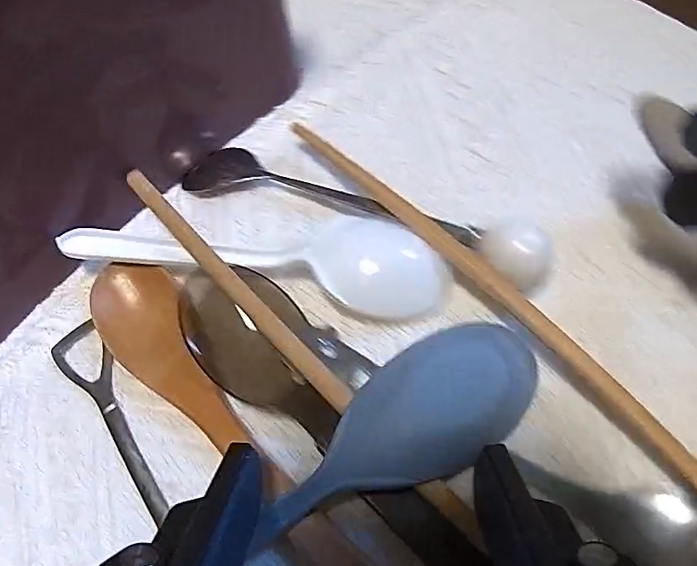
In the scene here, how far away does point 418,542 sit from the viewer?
11.8cm

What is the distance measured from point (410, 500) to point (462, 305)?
0.059 meters

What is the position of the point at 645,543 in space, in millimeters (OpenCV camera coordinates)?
(77, 67, 108)

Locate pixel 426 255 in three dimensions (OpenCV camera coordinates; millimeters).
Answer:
(24, -9, 162)

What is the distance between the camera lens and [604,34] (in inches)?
8.61

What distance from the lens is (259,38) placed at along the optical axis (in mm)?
201

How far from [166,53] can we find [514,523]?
18.6 centimetres

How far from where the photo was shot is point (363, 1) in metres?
0.247

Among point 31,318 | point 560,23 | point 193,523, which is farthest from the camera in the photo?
point 560,23

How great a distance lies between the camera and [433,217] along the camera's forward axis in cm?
16.9

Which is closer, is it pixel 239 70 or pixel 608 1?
pixel 239 70

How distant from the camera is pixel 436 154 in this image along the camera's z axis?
7.24 inches

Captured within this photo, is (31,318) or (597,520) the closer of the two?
(597,520)

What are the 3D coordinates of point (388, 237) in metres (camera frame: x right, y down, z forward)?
(0.013, -0.014, 0.167)

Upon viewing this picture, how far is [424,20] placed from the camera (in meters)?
0.233

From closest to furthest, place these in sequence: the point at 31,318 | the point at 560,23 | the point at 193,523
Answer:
the point at 193,523
the point at 31,318
the point at 560,23

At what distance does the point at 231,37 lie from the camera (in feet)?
0.628

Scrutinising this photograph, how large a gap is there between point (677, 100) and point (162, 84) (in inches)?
8.51

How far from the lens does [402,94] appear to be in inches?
8.00

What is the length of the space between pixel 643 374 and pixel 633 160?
88mm

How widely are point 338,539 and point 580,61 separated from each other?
0.216 m

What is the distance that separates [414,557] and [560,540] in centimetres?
4.8

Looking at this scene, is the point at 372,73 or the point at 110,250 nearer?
the point at 110,250
